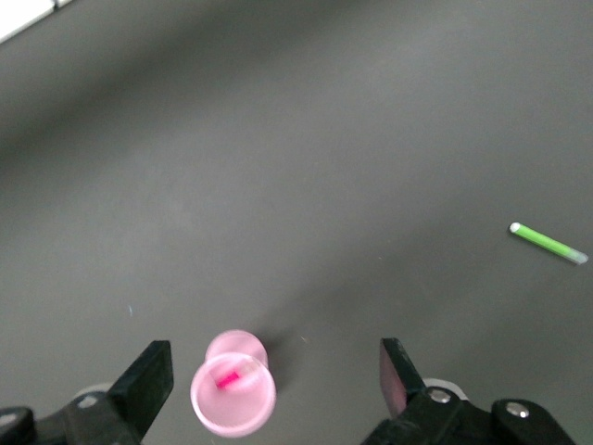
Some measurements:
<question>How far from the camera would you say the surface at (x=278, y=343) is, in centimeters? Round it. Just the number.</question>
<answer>50</answer>
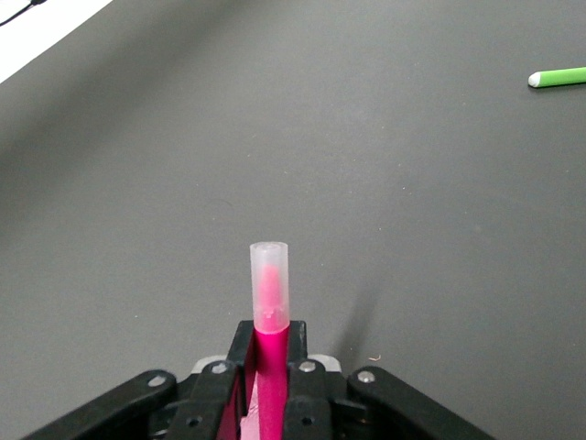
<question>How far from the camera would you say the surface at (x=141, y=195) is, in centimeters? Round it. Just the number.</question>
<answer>35</answer>
